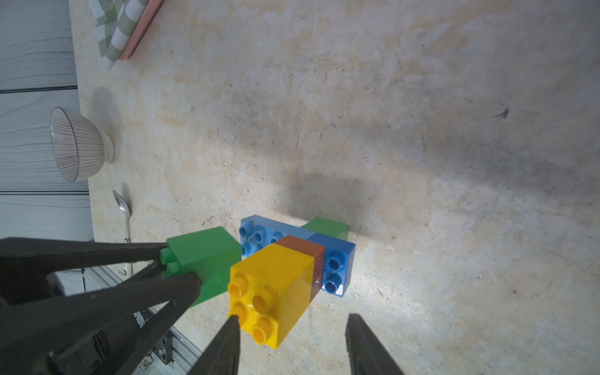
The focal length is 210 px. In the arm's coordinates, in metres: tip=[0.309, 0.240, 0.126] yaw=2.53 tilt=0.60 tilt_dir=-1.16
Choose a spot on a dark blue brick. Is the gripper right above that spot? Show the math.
Dark blue brick: at (334, 259)
Spot straight below the gripper: (339, 266)
Gap right in the picture ≈ -0.004 m
Gap up in the picture ≈ 0.004 m
Picture right, in the arm's axes = (cos(yaw), sin(yaw)) = (cos(2.53), sin(2.53)) = (-0.819, 0.574)
Picture up, in the arm's axes = (-sin(yaw), cos(yaw)) = (-0.574, -0.819)
Move = gap right * picture right + gap up * picture up = -0.004 * (-0.819, 0.574) + 0.004 * (-0.574, -0.819) = (0.001, -0.006) m
Target = tip + move = (0.309, 0.240) + (0.001, -0.006) = (0.310, 0.234) m
Length of the move = sqrt(0.001^2 + (-0.006)^2) = 0.006 m
Lined up (within 0.02 m)? 0.006 < 0.02, so yes
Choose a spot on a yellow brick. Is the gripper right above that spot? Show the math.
Yellow brick: at (276, 269)
Spot straight below the gripper: (339, 266)
Gap right in the picture ≈ -0.020 m
Gap up in the picture ≈ 0.013 m
Picture right, in the arm's axes = (cos(yaw), sin(yaw)) = (cos(2.53), sin(2.53)) = (-0.819, 0.574)
Picture up, in the arm's axes = (-sin(yaw), cos(yaw)) = (-0.574, -0.819)
Move = gap right * picture right + gap up * picture up = -0.020 * (-0.819, 0.574) + 0.013 * (-0.574, -0.819) = (0.009, -0.022) m
Target = tip + move = (0.309, 0.240) + (0.009, -0.022) = (0.318, 0.218) m
Length of the move = sqrt(0.009^2 + (-0.022)^2) = 0.024 m
Lined up (within 0.02 m)? 0.024 >= 0.02, so no
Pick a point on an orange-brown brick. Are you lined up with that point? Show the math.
Orange-brown brick: at (308, 247)
Spot straight below the gripper: (339, 266)
Gap right in the picture ≈ -0.016 m
Gap up in the picture ≈ 0.014 m
Picture right, in the arm's axes = (cos(yaw), sin(yaw)) = (cos(2.53), sin(2.53)) = (-0.819, 0.574)
Picture up, in the arm's axes = (-sin(yaw), cos(yaw)) = (-0.574, -0.819)
Move = gap right * picture right + gap up * picture up = -0.016 * (-0.819, 0.574) + 0.014 * (-0.574, -0.819) = (0.005, -0.021) m
Target = tip + move = (0.309, 0.240) + (0.005, -0.021) = (0.314, 0.219) m
Length of the move = sqrt(0.005^2 + (-0.021)^2) = 0.022 m
Lined up (within 0.02 m)? 0.022 >= 0.02, so no
